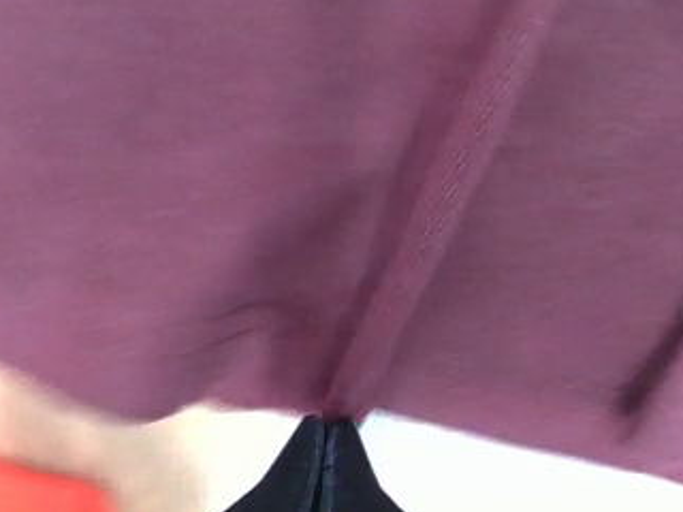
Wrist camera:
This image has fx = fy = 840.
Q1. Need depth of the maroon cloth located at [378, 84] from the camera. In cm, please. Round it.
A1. approx. 13 cm

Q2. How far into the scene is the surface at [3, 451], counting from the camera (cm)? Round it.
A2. approx. 19 cm

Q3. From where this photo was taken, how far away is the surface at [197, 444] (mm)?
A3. approx. 175 mm

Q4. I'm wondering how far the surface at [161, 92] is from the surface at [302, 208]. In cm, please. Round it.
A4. approx. 3 cm

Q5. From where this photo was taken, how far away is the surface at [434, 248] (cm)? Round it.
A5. approx. 14 cm

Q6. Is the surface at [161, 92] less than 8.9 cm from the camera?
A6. no

